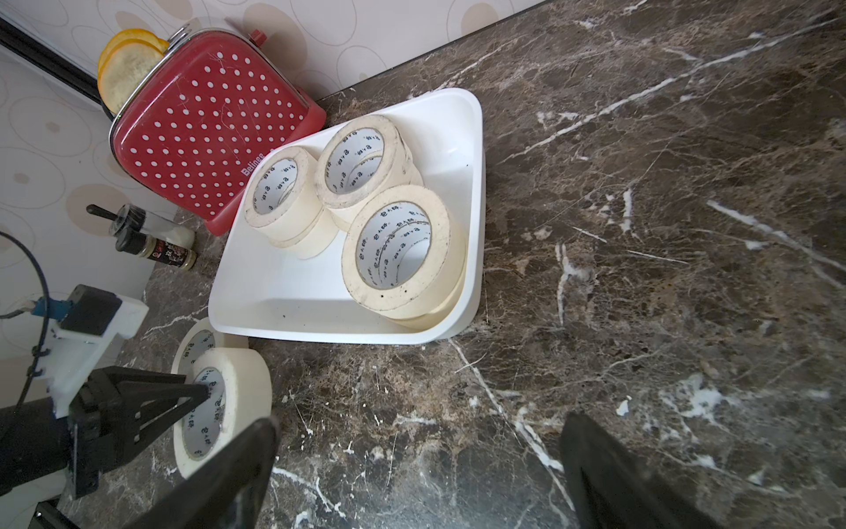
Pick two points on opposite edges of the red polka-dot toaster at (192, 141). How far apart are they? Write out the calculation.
Actual size ≈ 24.3 cm
Edge pixels: (150, 188), (267, 60)
Size in pixels = √((267 − 150)² + (188 − 60)²) = 173 px
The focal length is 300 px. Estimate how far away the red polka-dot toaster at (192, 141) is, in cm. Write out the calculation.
Depth = focal length × actual size ÷ size in pixels = 300 × 24.3 ÷ 173 = 42.1 cm
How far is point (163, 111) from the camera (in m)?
0.390
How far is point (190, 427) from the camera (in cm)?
31.4
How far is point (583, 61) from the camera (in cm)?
33.3
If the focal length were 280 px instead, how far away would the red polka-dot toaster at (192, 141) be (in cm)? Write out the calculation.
Depth = focal length × actual size ÷ size in pixels = 280 × 24.3 ÷ 173 = 39.3 cm
